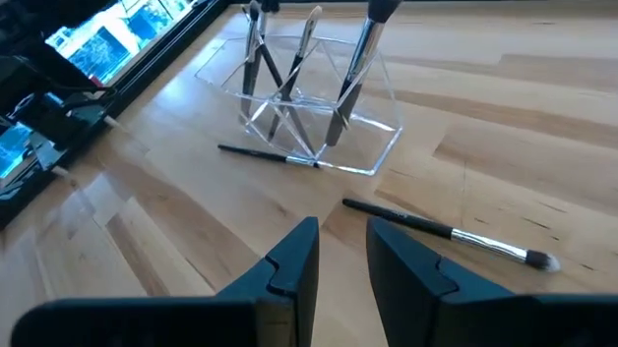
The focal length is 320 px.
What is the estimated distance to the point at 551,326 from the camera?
0.034m

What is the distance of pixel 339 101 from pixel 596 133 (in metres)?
0.164

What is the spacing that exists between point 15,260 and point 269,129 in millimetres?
385

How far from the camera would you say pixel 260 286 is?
2.38 inches

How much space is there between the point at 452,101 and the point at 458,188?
0.269 feet

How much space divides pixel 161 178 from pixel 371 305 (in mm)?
290

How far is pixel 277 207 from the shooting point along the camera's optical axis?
0.274 m

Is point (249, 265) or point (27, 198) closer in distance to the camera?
point (249, 265)

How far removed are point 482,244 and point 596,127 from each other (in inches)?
4.21

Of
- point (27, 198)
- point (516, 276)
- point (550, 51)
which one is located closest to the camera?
point (516, 276)

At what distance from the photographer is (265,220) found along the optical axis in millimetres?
272

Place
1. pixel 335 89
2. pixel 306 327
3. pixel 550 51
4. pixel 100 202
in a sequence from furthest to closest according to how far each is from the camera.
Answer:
pixel 100 202 → pixel 335 89 → pixel 550 51 → pixel 306 327

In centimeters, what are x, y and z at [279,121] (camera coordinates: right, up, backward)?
(-3.0, 5.5, -33.9)

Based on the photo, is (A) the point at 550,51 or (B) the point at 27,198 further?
(B) the point at 27,198

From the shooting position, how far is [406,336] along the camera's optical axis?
2.81 inches

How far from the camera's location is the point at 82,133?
0.514 meters

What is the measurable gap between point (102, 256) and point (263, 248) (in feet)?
0.674

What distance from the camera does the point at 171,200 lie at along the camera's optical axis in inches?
13.63

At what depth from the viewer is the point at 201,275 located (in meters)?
0.269

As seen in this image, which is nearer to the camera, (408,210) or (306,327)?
(306,327)

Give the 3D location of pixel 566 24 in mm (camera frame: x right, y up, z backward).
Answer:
(207, 120, -249)

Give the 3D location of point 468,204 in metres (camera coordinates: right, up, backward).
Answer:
(0.104, -0.020, -0.204)

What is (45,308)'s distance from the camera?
0.034m
